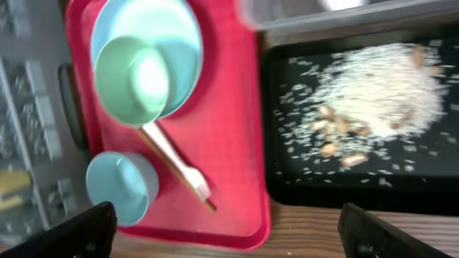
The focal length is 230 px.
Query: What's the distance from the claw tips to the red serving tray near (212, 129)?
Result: That's about 24.4 centimetres.
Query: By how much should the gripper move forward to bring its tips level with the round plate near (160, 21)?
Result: 28.5 centimetres.
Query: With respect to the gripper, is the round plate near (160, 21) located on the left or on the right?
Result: Going by the photo, left.
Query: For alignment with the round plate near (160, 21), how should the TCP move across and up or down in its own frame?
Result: To line the gripper up with the round plate near (160, 21) in its own frame, it should move 9.6 centimetres left and 7.3 centimetres up.
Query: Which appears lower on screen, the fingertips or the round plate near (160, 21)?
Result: In the photo, the fingertips appear lower than the round plate near (160, 21).
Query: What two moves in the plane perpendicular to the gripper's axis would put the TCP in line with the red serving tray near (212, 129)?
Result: The gripper should go 2.3 centimetres left and 7.0 centimetres down.
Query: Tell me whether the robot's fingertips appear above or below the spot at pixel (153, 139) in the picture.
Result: In the picture, the robot's fingertips are below the spot at pixel (153, 139).
